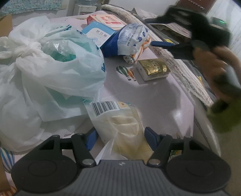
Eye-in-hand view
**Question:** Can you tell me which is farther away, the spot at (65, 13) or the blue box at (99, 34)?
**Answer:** the spot at (65, 13)

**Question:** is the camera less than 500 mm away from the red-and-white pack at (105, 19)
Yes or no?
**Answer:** yes

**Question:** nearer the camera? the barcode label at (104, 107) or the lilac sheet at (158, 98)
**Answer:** the barcode label

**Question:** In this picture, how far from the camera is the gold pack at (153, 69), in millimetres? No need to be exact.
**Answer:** 248 mm

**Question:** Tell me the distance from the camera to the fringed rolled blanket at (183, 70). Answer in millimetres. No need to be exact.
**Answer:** 307 mm

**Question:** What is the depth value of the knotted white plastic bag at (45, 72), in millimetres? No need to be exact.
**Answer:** 86 mm

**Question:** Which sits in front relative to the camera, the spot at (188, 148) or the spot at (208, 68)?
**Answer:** the spot at (188, 148)

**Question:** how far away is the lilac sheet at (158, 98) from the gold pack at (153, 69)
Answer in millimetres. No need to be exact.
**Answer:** 68 mm

